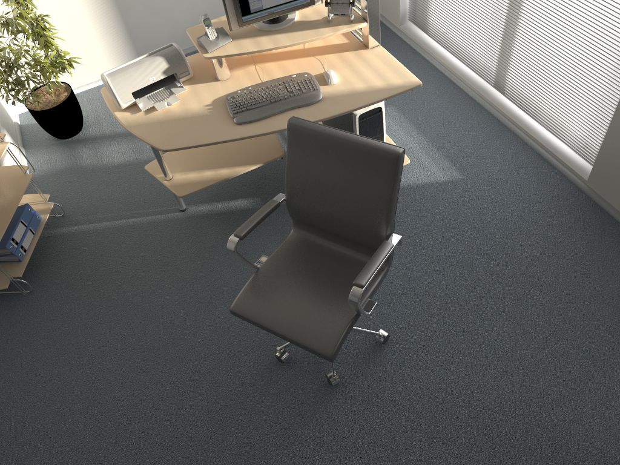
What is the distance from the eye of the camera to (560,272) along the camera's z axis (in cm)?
274

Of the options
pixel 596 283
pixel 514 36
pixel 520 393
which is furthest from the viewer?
pixel 514 36

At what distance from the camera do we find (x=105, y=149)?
3.79 m

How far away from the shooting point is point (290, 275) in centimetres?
227

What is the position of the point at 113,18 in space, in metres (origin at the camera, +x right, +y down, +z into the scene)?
(-1.48, -1.61, 4.04)

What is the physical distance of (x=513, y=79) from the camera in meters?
3.36

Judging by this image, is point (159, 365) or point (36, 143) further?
point (36, 143)

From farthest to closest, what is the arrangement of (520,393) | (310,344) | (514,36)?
(514,36) > (520,393) > (310,344)

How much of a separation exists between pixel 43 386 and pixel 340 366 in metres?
1.48

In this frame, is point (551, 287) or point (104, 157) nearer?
point (551, 287)

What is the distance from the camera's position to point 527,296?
2674 millimetres

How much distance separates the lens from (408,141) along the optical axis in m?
3.48

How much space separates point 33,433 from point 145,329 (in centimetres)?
68

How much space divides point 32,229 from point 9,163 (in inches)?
28.4

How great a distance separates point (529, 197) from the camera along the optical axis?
3.07m

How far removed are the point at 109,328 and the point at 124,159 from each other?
134cm

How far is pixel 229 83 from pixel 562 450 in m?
2.33

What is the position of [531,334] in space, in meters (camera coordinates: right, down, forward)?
(1.05, 0.48, 2.55)

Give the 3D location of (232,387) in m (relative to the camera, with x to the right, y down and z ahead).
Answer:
(-0.37, 0.74, 2.55)

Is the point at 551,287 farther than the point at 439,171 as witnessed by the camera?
No

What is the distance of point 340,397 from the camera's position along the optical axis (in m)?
2.46

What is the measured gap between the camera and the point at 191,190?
3.03 metres

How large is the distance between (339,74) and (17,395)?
2.29 metres
